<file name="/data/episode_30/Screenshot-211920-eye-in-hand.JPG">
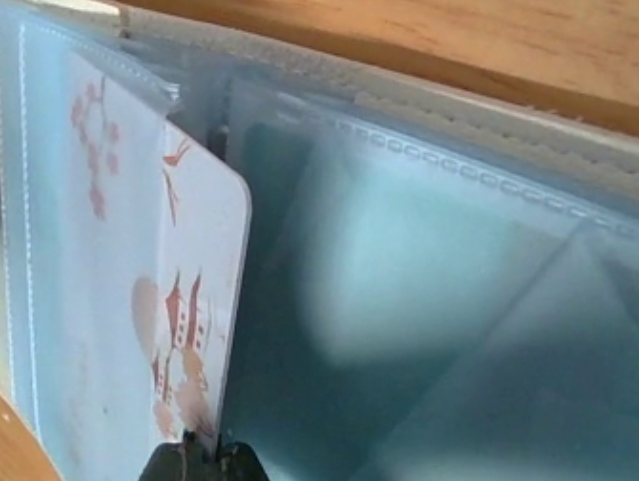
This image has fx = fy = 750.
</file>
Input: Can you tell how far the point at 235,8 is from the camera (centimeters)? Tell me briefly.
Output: 10.2cm.
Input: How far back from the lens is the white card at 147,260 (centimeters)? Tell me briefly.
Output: It's about 9.9cm away.
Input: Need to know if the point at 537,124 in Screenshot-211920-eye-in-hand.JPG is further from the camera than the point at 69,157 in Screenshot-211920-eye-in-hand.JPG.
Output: No.
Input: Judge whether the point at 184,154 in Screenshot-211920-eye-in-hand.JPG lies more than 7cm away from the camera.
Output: Yes.
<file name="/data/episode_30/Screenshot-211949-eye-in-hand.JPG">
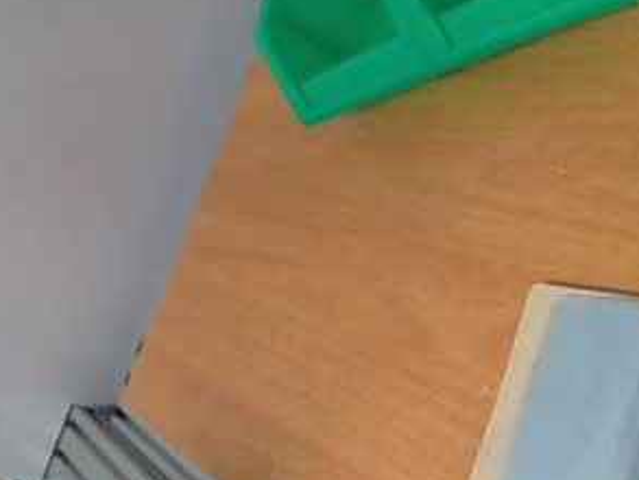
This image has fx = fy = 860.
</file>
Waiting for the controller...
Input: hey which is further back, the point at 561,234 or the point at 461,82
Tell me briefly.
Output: It would be the point at 461,82.
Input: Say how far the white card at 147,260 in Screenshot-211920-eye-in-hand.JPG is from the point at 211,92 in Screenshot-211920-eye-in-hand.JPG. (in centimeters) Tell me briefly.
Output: I get 2.4cm.
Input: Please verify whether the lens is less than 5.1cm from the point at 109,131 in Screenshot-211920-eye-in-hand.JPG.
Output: No.
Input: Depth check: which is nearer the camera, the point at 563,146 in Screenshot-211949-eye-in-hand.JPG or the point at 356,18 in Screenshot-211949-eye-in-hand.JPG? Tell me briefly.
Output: The point at 563,146 in Screenshot-211949-eye-in-hand.JPG is closest.
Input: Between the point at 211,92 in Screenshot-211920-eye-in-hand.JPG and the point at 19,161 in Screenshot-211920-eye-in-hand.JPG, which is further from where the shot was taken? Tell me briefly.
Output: The farther one is the point at 19,161 in Screenshot-211920-eye-in-hand.JPG.
